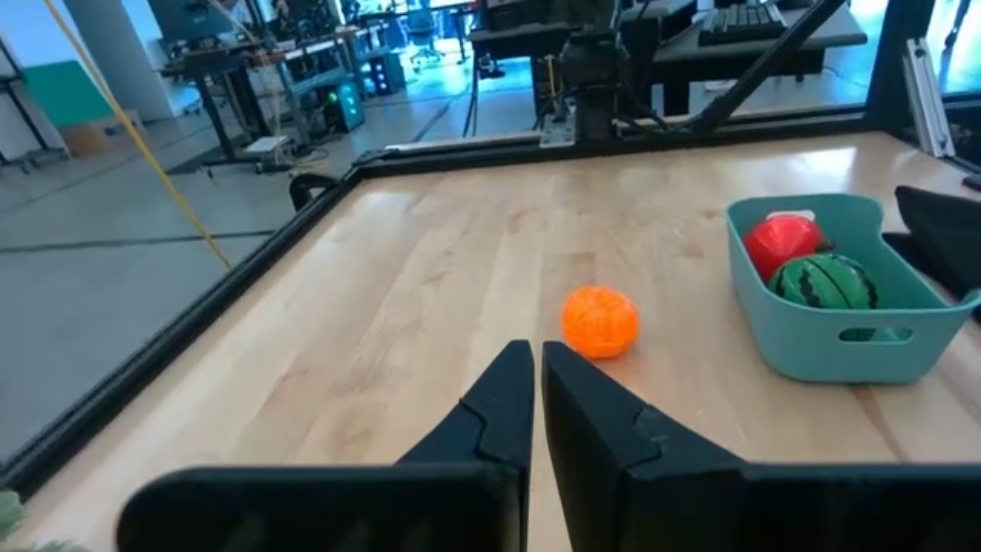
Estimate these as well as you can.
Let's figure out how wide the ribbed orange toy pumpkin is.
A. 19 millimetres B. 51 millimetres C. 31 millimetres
B

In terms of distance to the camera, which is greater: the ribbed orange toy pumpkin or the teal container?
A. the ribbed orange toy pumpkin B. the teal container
A

